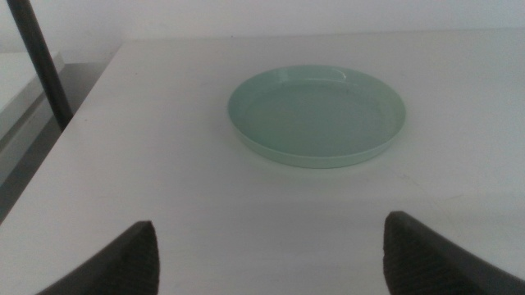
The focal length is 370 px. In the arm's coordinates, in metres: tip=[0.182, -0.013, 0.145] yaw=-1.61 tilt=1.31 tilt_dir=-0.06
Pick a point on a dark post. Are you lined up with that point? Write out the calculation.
Dark post: pixel (41, 61)
Spot straight below the gripper: below the image
Error right in the image ≈ -0.224 m
Error up in the image ≈ 0.283 m
Image right, in the arm's axes = (cos(yaw), sin(yaw)) = (cos(-1.61), sin(-1.61)) = (-0.039, -0.999)
Image up, in the arm's axes = (-sin(yaw), cos(yaw)) = (0.999, -0.039)
Move = error right * image right + error up * image up = -0.224 * (-0.039, -0.999) + 0.283 * (0.999, -0.039) = (0.291, 0.213) m
Goal = tip + move = (0.182, -0.013) + (0.291, 0.213) = (0.473, 0.200) m
Distance to move = sqrt(0.291^2 + 0.213^2) = 0.361 m
Lined up (within 0.02 m)? 0.361 >= 0.02, so no
